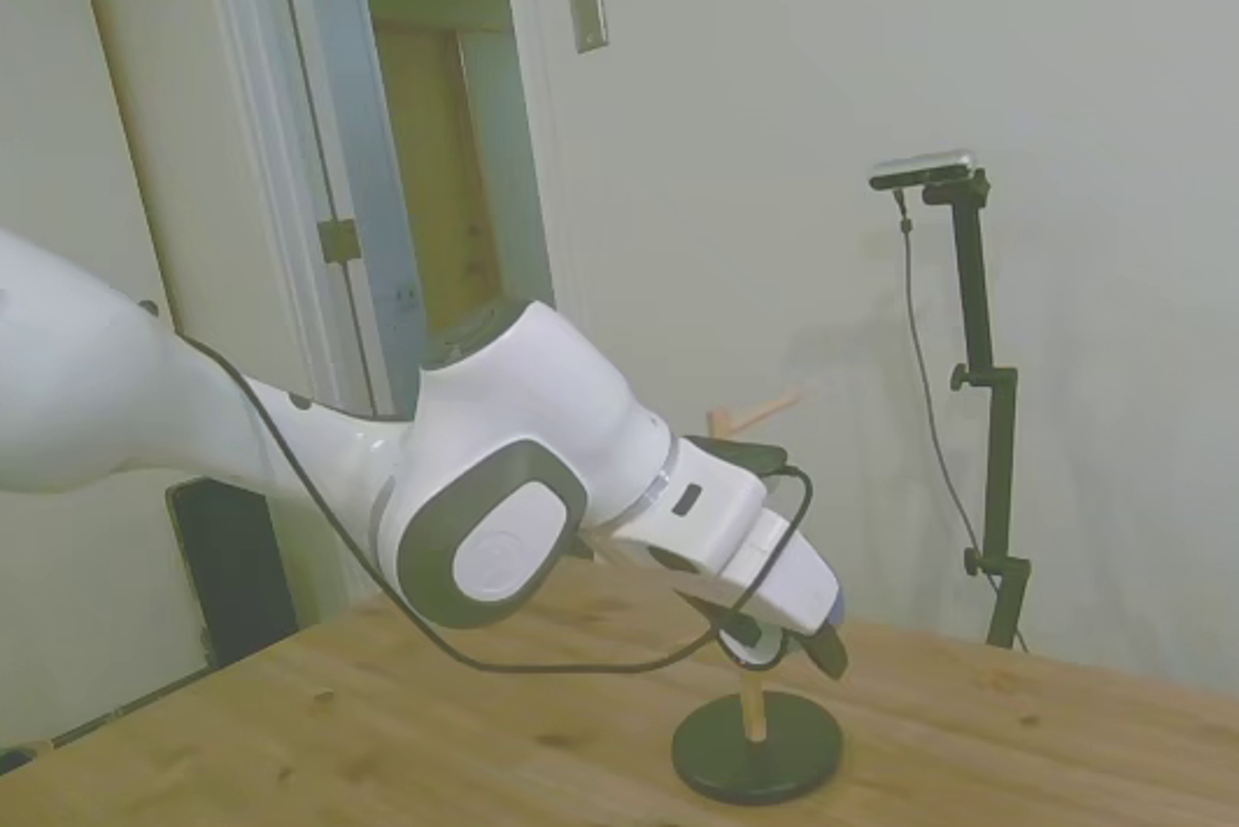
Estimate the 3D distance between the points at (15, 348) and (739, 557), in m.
0.356
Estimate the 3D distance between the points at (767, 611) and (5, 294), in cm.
41.4
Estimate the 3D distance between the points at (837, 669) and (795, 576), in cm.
13.8
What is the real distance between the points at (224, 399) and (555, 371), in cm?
18.4
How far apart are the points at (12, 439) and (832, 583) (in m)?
0.414
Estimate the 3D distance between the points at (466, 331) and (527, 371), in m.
0.042
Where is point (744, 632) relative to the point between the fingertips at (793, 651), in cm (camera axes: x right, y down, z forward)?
-3.3, -0.8, 2.5
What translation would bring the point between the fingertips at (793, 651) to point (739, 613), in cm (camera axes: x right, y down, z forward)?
-3.7, -2.3, 2.1
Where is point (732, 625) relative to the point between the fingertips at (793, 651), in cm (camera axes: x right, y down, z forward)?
-4.2, -1.5, 1.7
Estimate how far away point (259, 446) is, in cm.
52.4
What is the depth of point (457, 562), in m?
0.469
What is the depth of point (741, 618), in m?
0.694
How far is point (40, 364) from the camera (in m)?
0.365
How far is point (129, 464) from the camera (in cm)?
44.5
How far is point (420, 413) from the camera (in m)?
0.494
